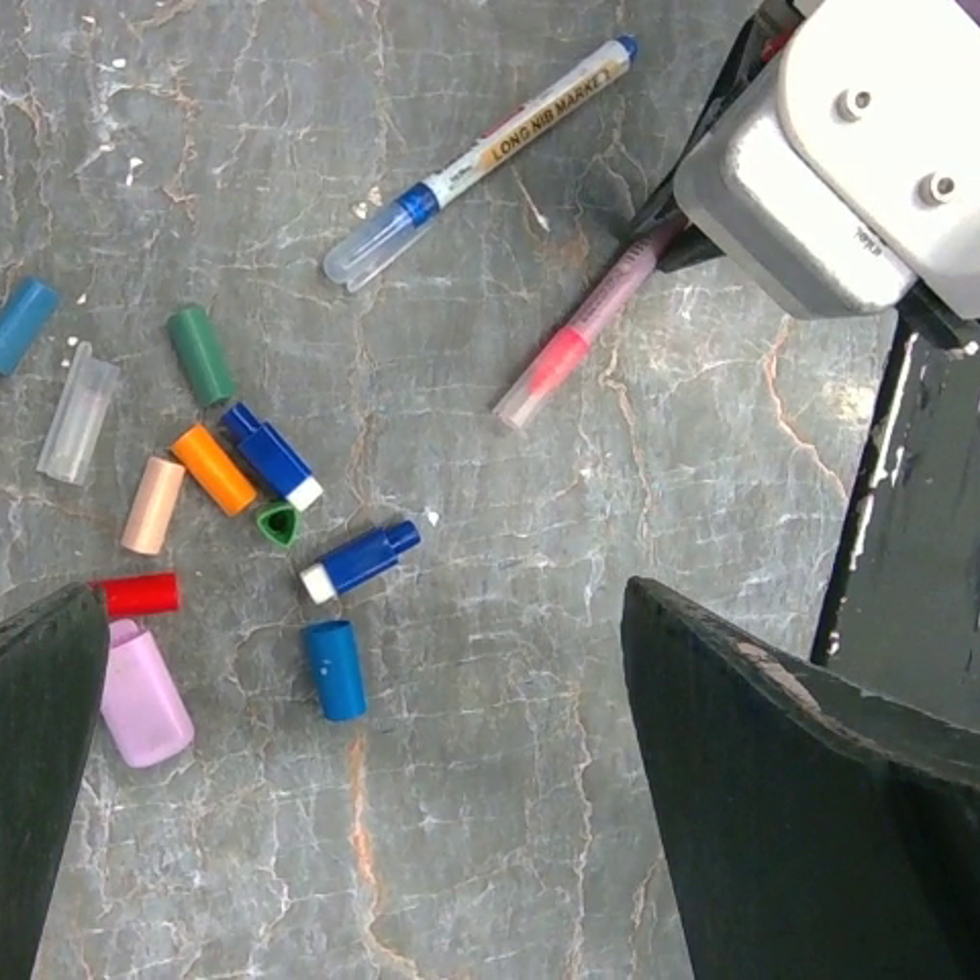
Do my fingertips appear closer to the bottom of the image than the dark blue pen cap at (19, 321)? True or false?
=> true
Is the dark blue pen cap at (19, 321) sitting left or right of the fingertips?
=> left
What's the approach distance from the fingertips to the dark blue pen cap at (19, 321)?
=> approx. 13.1 cm
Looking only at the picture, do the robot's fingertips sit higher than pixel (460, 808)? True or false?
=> true
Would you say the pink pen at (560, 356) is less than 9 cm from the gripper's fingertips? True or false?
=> false
